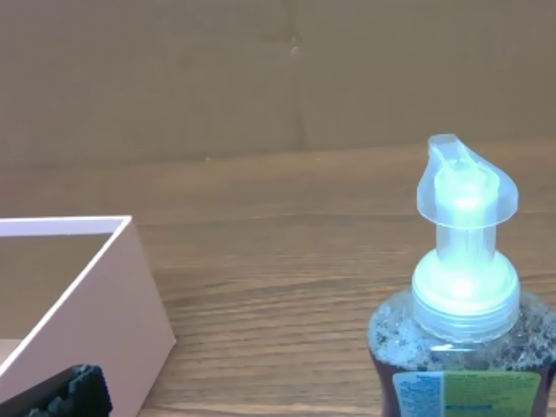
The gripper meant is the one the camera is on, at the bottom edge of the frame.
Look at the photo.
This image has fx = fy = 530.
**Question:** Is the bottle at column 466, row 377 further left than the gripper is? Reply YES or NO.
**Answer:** NO

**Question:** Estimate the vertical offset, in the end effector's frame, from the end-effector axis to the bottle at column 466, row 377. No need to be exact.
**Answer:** down: 0.07 metres

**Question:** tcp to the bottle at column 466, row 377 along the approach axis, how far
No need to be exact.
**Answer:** about 0.08 metres

